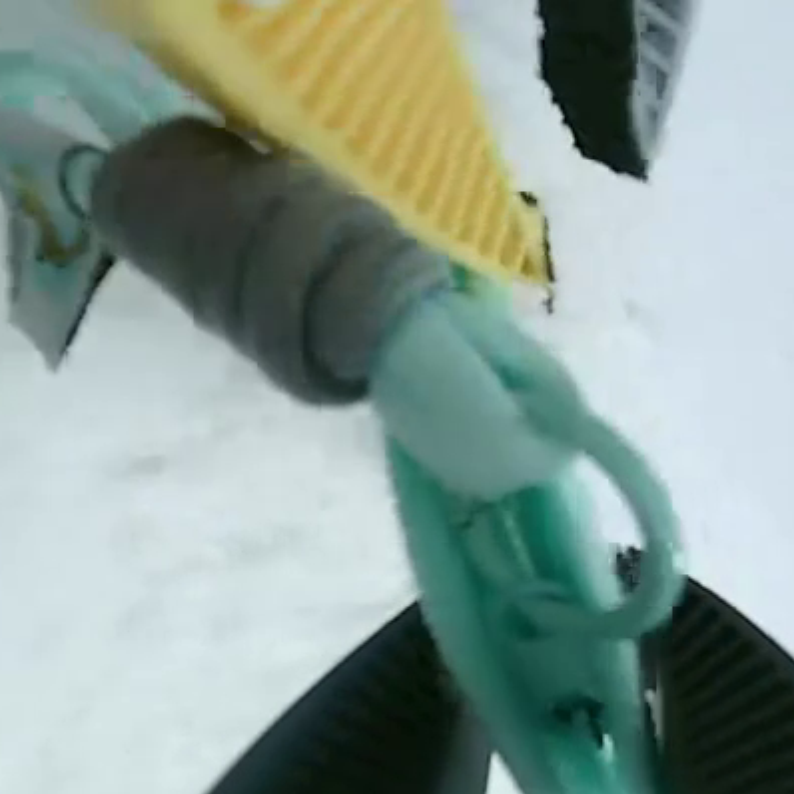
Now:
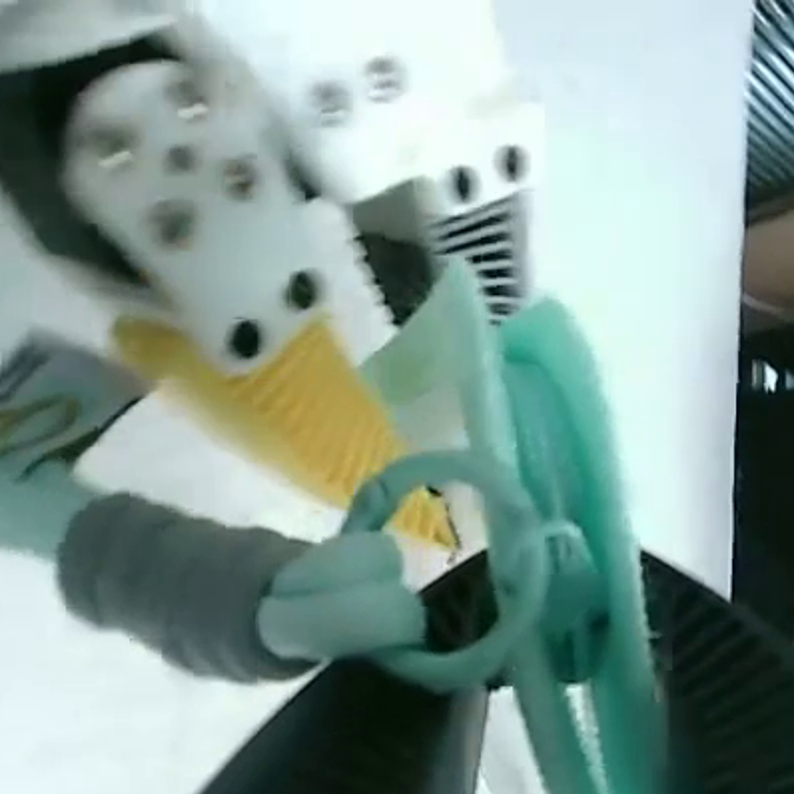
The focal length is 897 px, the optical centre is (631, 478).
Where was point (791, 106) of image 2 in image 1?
out of view
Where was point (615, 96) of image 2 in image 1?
out of view
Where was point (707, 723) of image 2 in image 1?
on the gripper
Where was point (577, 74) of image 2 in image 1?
out of view
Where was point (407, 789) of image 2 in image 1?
on the gripper
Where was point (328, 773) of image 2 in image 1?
on the gripper
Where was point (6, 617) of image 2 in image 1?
out of view
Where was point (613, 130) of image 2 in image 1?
out of view
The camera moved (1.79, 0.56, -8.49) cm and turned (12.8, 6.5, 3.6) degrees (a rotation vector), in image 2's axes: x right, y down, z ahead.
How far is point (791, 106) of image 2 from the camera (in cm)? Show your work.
In image 1: out of view, so can't triangulate
Depth by eye ≈ 96.1 cm
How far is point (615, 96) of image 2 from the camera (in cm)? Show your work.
In image 1: out of view, so can't triangulate
Depth by eye ≈ 53.2 cm
